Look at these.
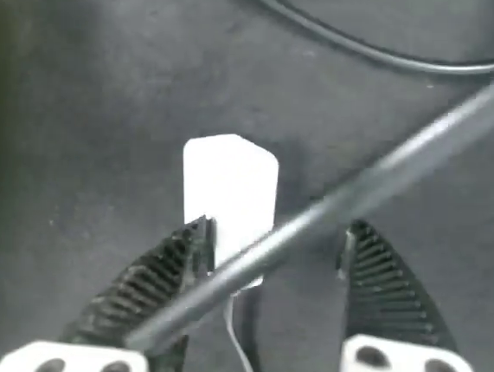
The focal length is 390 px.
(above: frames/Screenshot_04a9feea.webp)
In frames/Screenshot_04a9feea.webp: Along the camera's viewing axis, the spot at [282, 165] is 14.2 cm out.
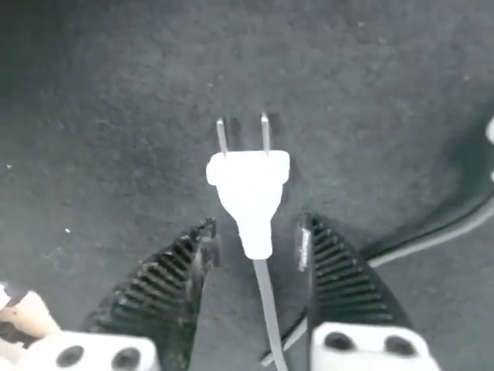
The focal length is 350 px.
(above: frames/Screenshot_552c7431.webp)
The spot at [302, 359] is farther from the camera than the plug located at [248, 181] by 5.5 cm.
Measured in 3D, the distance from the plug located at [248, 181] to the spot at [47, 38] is 7.3 cm.
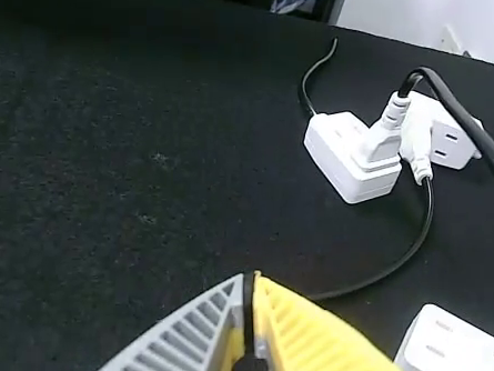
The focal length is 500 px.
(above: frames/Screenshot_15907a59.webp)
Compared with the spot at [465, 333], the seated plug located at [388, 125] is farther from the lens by 4.6 cm.
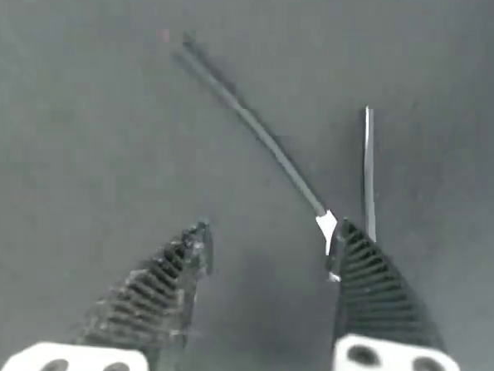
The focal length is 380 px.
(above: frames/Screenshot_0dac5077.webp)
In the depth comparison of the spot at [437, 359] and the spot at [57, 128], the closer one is the spot at [437, 359].
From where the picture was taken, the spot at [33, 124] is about 17.8 cm away.
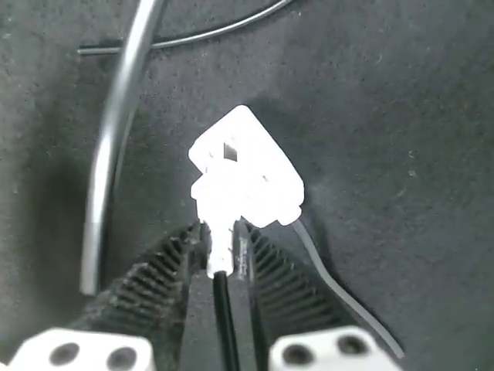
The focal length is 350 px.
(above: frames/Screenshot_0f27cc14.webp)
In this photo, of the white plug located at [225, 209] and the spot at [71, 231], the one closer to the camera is the white plug located at [225, 209].
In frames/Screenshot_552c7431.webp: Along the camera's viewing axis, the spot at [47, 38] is 10.3 cm out.
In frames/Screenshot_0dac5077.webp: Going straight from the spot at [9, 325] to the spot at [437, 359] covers 22.4 cm.
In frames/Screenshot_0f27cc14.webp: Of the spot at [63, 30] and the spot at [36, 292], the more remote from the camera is the spot at [36, 292].
